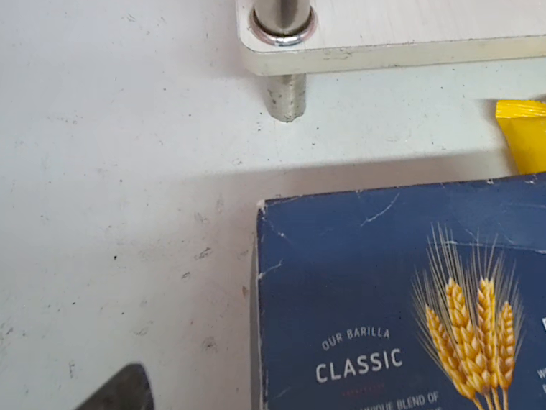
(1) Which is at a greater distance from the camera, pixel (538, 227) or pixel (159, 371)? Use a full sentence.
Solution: In terms of distance to the camera, between pixel (538, 227) and pixel (159, 371) the larger belongs to pixel (159, 371).
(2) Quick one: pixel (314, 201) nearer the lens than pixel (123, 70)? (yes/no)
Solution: Yes.
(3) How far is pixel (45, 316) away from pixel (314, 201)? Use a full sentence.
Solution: Pixel (314, 201) lies at a distance from pixel (45, 316) of about 13.2 cm.
